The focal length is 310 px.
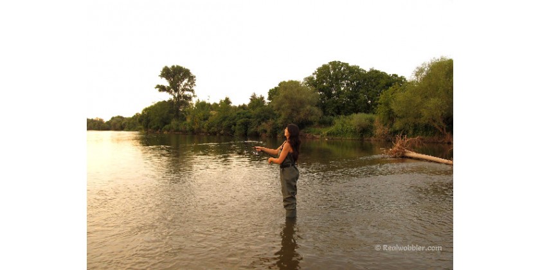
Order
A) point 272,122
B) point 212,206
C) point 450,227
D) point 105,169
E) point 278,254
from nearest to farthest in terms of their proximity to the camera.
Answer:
point 278,254, point 450,227, point 212,206, point 105,169, point 272,122

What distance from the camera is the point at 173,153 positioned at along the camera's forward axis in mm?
25734

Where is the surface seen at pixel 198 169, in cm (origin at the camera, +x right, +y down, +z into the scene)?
(-381, 184, 1666)

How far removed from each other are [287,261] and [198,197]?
559 centimetres

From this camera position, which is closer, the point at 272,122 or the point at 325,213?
the point at 325,213

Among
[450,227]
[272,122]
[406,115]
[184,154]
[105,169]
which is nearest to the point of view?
[450,227]

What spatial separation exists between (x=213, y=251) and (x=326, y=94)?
206 feet

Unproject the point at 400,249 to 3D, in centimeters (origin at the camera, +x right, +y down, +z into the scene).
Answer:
(250, 219, 596)

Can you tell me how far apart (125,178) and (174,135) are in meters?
59.4

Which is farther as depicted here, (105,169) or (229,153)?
(229,153)

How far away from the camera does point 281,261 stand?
543 cm

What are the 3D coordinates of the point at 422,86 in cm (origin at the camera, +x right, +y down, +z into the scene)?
(1812, -578, 3700)

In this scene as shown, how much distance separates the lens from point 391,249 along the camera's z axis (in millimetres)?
5973

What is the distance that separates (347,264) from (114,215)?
623 centimetres

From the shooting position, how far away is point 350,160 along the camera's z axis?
67.6ft

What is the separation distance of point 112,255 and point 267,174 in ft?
30.8

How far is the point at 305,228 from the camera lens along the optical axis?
703 centimetres

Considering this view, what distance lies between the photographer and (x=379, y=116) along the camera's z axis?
45.8m

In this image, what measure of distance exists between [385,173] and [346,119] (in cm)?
3847

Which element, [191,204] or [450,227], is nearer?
[450,227]

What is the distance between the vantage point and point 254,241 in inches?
248

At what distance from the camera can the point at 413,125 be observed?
40875 millimetres

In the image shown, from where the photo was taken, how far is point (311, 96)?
187ft
